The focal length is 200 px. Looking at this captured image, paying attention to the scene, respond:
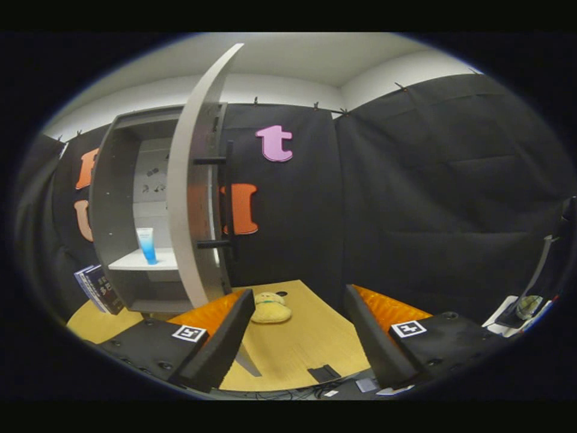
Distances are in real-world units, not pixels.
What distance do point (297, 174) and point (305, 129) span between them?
0.36 metres

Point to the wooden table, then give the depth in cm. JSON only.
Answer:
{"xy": [299, 349], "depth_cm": 42.3}

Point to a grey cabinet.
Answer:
[116, 198]

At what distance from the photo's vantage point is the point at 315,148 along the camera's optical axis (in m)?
1.12

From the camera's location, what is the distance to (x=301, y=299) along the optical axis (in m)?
0.71

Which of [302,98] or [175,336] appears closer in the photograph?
[175,336]

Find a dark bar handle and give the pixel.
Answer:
(229, 208)

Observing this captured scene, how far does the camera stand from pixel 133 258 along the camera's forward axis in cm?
51.7

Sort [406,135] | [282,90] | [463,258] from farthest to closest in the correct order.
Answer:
[282,90] → [406,135] → [463,258]

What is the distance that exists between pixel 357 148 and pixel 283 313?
1.08 meters

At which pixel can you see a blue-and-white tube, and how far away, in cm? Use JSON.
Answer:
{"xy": [146, 245], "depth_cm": 45.0}

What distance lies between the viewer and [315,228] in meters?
1.10

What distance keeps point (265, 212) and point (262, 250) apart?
9.05 inches

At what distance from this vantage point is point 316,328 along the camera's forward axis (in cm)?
51.9

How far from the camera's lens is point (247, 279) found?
1.00m

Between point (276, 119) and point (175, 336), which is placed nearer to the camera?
point (175, 336)

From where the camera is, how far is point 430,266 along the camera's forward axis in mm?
718

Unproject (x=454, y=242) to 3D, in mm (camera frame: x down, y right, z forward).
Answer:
(122, 717, 625)

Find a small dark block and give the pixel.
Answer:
(323, 373)

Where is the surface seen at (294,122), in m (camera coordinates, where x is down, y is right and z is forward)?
(-0.667, 0.029, 1.096)

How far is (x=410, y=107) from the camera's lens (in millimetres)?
753

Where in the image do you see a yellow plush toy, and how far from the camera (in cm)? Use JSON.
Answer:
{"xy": [270, 308], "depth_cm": 58.3}

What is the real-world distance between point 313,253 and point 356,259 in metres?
0.27
